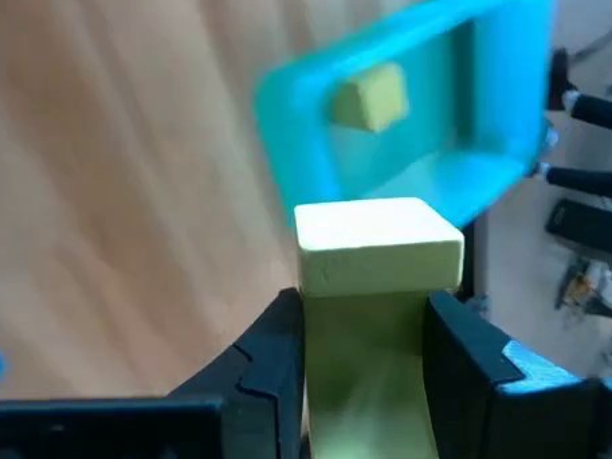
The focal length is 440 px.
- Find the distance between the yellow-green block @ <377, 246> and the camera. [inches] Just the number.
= 3.4
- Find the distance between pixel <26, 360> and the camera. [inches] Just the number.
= 8.2
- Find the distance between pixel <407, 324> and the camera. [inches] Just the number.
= 3.6
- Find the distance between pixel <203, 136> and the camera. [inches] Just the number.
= 8.9
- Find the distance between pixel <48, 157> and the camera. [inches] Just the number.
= 7.3
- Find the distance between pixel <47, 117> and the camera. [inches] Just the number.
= 7.0
